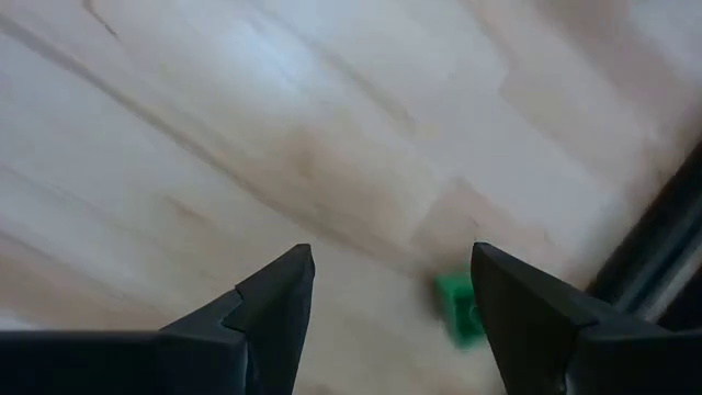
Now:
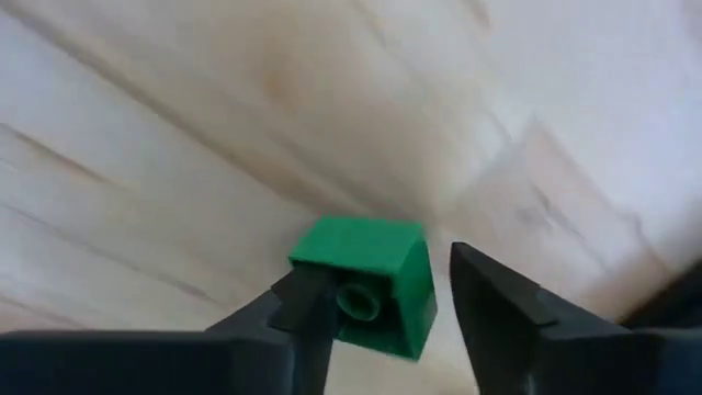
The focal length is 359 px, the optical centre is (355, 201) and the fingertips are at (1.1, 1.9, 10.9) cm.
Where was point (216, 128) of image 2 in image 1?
[275, 195]
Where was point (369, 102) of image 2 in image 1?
[357, 177]
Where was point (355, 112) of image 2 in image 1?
[350, 182]
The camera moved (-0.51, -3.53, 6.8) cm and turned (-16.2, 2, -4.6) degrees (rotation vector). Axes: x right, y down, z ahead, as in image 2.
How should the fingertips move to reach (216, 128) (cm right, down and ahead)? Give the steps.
Match in image 1: (275, 195)
Lens distortion: small
With the camera's turn undone = (275, 195) rotated by (16.2, -2, 4.6) degrees = (262, 82)
Shift in x = 262 - 216 = 46 px
Pixels from centre = 262 - 355 = -93 px
Depth = (focal length * move right - pixels from centre * move ahead) / shift = (359 * (-0.51) - (-93) * 6.8) / 46 = (-183.09 - (-632.4)) / 46 = 449.31 / 46 = 9.8 cm
Right of the camera = (x - centre x) * depth / focal length = (216 - 355) * 9.8 / 359 = -3.8 cm
Down from the camera = (y - centre y) * depth / focal length = (128 - 201) * 9.8 / 359 = -2.0 cm
From the fingertips = (right, down, depth) - fingertips = (-3.8, -2.0, 9.8) - (1.1, 1.9, 10.9) = (-4.9, -3.9, -1.1) cm
Between the fingers? no
